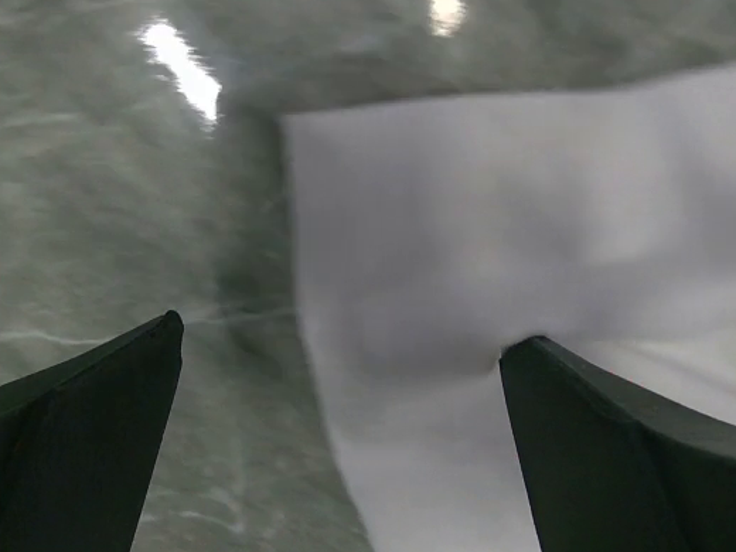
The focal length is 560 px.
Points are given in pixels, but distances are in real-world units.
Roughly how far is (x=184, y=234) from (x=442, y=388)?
0.096m

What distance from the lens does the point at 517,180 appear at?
15.7 cm

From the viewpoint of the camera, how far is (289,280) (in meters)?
0.170

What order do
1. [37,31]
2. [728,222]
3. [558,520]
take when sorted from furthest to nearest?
[728,222] → [37,31] → [558,520]

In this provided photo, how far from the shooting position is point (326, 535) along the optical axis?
8.42 inches

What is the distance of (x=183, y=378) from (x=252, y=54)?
0.348 feet

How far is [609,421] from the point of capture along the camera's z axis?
85 millimetres

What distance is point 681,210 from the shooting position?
160mm

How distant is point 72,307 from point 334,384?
0.087m

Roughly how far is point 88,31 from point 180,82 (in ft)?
0.085

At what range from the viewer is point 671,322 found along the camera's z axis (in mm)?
175

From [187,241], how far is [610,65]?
128mm

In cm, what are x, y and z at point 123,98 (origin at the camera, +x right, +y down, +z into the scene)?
(-6.6, -4.8, 14.8)

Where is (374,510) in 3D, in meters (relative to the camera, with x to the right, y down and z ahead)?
(0.002, 0.087, 0.207)

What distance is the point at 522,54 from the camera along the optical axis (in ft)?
0.469

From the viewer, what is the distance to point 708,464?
2.40 inches

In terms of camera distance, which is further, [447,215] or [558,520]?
[447,215]

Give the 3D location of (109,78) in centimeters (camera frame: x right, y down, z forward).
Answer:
(-6.9, -5.3, 14.6)

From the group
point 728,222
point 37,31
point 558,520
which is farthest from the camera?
point 728,222

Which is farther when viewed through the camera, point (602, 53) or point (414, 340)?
point (414, 340)

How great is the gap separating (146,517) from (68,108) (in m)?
0.151

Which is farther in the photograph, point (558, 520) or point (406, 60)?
point (406, 60)

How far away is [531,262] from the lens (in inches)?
6.57
